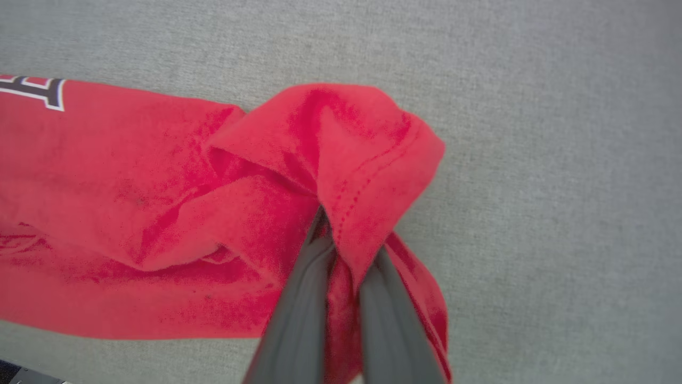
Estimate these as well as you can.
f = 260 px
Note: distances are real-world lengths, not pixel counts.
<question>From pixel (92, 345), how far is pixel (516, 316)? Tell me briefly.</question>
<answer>As the crow flies, pixel (92, 345) to pixel (516, 316) is 24.1 centimetres.</answer>
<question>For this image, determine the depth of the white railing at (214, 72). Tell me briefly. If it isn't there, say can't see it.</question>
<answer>can't see it</answer>
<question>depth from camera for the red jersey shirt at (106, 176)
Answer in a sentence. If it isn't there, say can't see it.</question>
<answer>Along the camera's viewing axis, the red jersey shirt at (106, 176) is 14.6 centimetres out.</answer>
